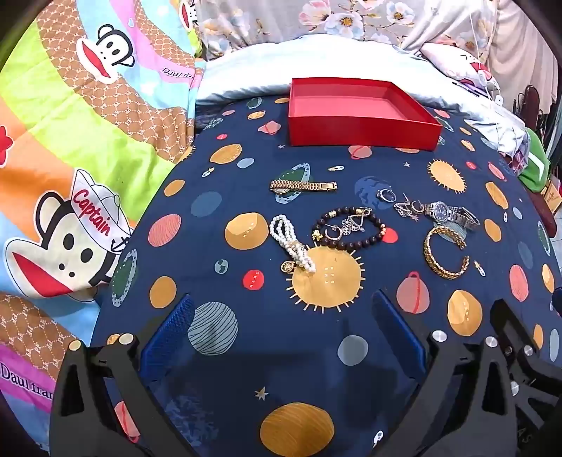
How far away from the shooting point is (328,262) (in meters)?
0.191

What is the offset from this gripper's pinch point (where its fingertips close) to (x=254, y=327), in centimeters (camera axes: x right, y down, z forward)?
(-2.1, 4.6, 3.2)

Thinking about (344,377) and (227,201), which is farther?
(227,201)

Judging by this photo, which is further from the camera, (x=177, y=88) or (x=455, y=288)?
(x=177, y=88)

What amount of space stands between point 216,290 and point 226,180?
0.153 m

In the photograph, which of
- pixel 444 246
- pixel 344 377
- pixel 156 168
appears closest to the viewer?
pixel 344 377

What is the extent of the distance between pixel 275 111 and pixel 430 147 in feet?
1.000

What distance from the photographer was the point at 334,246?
19.8 cm

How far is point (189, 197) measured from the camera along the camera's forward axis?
26.7cm

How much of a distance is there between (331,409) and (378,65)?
92.2 cm

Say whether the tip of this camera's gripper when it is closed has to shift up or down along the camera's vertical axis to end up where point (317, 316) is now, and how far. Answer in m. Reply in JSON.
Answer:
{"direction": "down", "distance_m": 0.036}

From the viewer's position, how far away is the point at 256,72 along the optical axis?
0.504 metres

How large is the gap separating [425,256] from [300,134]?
22.6cm

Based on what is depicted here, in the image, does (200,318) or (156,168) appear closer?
(200,318)

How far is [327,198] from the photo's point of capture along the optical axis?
0.239m

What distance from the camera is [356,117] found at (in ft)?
0.829

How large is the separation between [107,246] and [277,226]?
0.263 meters

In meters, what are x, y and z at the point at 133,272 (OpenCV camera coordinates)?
(-0.172, 0.051, 0.205)

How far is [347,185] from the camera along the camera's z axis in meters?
0.247

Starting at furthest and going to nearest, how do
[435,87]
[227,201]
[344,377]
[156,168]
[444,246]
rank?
[435,87]
[156,168]
[227,201]
[444,246]
[344,377]

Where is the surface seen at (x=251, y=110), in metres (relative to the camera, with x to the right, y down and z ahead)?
(-0.066, -0.260, 0.423)

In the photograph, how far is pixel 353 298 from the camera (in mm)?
169

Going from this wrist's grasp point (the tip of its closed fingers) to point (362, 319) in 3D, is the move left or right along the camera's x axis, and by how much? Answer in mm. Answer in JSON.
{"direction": "right", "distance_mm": 66}

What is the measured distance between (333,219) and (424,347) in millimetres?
171

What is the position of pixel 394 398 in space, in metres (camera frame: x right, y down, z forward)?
(0.087, 0.131, 0.110)

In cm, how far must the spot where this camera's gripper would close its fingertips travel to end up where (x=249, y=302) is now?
6.0

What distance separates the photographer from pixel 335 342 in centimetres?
14.8
